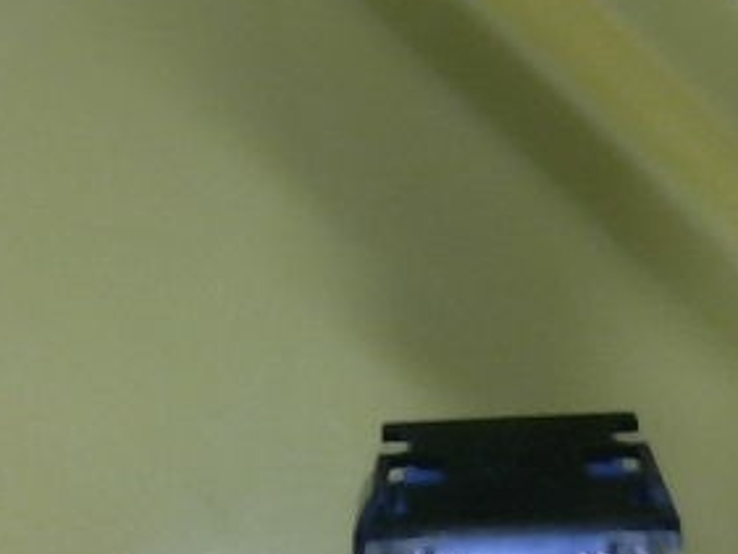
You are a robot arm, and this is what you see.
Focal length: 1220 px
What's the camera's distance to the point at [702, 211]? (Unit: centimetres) approx. 19 centimetres
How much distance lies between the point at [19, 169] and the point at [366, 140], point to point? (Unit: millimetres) approx. 56 millimetres
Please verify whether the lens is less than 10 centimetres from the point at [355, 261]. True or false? false
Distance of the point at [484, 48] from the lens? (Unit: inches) approx. 8 inches
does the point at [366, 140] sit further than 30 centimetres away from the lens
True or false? false
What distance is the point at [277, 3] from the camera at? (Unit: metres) approx. 0.19 metres
